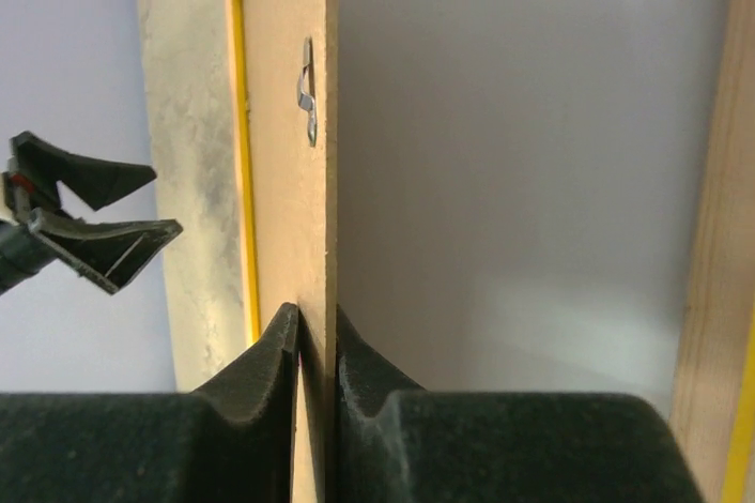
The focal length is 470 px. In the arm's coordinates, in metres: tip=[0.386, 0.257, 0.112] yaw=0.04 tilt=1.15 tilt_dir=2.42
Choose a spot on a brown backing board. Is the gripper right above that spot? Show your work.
Brown backing board: pixel (728, 234)
Spot straight below the gripper: (508, 273)
Offset right in the picture ≈ 0.072 m
Offset up in the picture ≈ 0.026 m
Picture right, in the arm's axes = (cos(yaw), sin(yaw)) = (cos(0.04), sin(0.04)) = (0.999, 0.040)
Picture up, in the arm's axes = (-sin(yaw), cos(yaw)) = (-0.040, 0.999)
Move = offset right · picture right + offset up · picture up = 0.072 · (0.999, 0.040) + 0.026 · (-0.040, 0.999) = (0.071, 0.029) m
Target = tip + move = (0.386, 0.257) + (0.071, 0.029) = (0.457, 0.286) m
Length of the move = √(0.071² + 0.029²) = 0.077 m
Lined up (within 0.02 m)? 0.077 ≥ 0.02, so no
